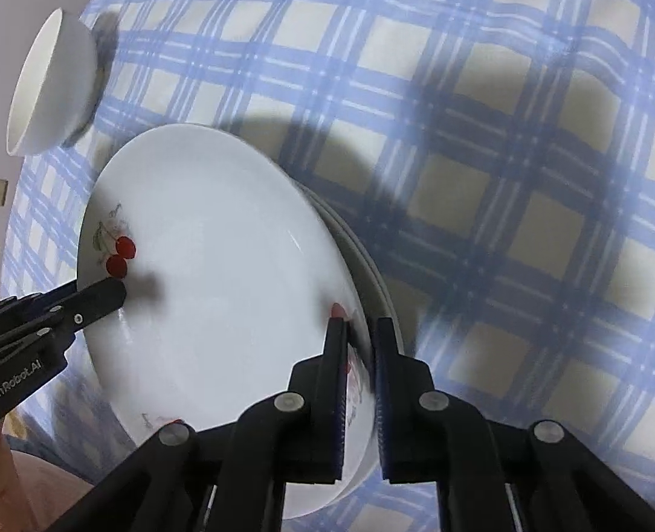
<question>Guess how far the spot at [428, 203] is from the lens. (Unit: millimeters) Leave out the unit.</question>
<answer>153</answer>
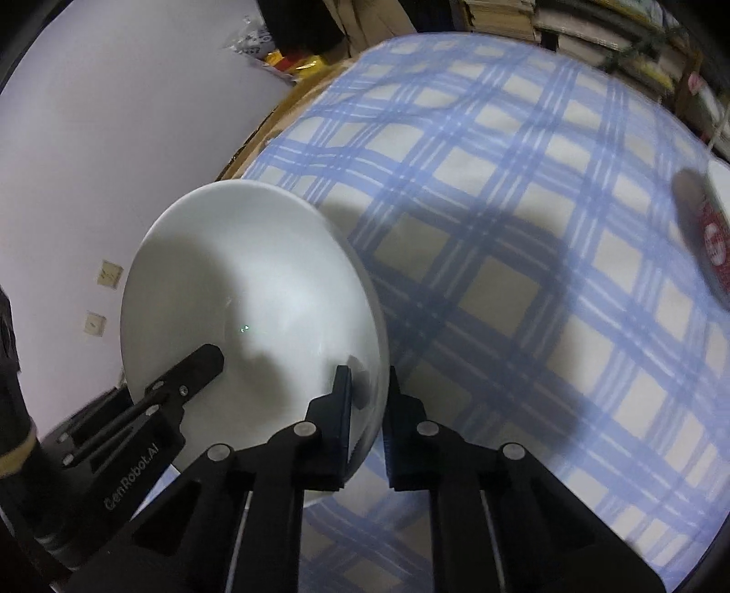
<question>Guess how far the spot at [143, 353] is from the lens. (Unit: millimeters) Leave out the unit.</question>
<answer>118</answer>
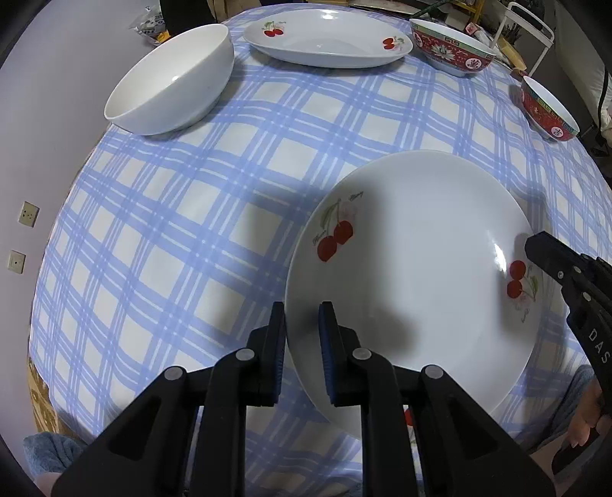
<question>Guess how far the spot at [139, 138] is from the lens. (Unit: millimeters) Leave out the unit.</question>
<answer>188</answer>
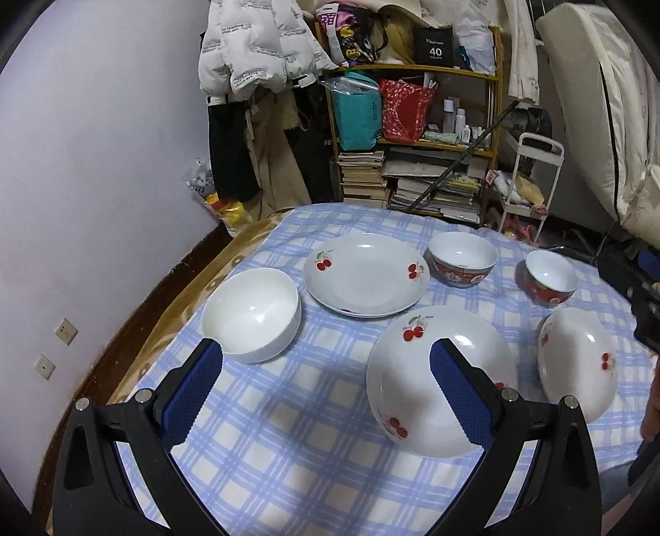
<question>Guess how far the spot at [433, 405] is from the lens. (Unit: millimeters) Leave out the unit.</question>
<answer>239</answer>
